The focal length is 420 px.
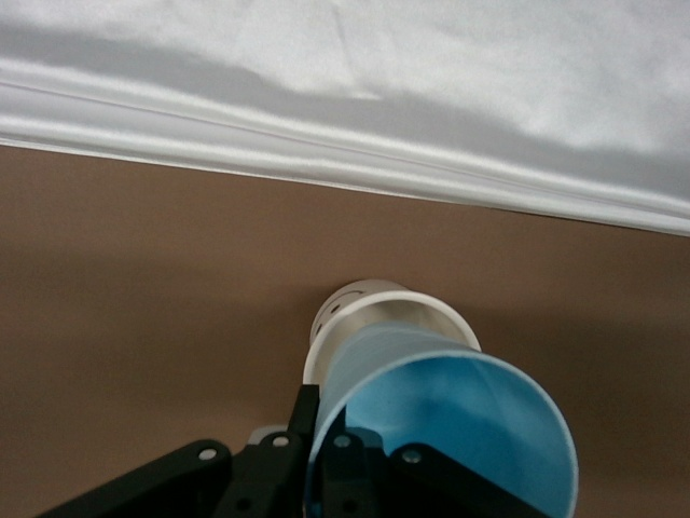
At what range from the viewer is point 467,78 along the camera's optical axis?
28.1 centimetres

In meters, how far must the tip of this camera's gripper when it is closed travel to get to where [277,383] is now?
0.135

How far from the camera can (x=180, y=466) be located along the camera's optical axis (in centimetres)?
10.4

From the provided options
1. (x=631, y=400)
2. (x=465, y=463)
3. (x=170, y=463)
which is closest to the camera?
(x=170, y=463)

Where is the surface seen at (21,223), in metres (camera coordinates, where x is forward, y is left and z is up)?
(0.268, 0.212, 0.026)

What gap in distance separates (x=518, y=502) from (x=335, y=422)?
0.056m

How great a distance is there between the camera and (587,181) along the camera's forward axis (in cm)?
29.4

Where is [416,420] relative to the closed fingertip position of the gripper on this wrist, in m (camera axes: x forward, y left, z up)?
(0.031, -0.042, -0.011)

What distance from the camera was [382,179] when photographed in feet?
0.919

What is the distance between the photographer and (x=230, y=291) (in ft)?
0.929

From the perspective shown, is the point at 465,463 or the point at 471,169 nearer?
the point at 465,463

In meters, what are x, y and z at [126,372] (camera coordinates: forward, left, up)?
(0.282, 0.151, -0.074)

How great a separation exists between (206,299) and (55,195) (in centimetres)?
11.7

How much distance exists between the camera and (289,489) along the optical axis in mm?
96

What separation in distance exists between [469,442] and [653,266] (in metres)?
0.238

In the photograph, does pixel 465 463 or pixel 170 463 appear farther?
pixel 465 463

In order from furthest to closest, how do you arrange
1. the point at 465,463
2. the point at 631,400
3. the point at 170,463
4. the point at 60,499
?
the point at 631,400, the point at 60,499, the point at 465,463, the point at 170,463

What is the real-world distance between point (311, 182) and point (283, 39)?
3.67 inches

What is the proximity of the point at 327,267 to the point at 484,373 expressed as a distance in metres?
0.146

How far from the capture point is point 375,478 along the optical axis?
0.101 m

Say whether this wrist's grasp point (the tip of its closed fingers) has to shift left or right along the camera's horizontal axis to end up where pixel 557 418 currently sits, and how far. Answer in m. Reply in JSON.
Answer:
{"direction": "right", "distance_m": 0.074}

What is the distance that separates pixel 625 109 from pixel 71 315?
0.407 meters

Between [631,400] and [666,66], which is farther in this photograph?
[631,400]

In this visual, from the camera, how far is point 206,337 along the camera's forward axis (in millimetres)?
285

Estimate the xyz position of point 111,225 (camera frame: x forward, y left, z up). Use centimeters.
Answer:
(27.3, 15.6, 2.5)

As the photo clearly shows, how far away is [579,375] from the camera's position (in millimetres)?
311

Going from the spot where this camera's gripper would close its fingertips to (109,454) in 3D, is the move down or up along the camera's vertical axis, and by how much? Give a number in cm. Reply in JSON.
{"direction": "down", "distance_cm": 7.0}
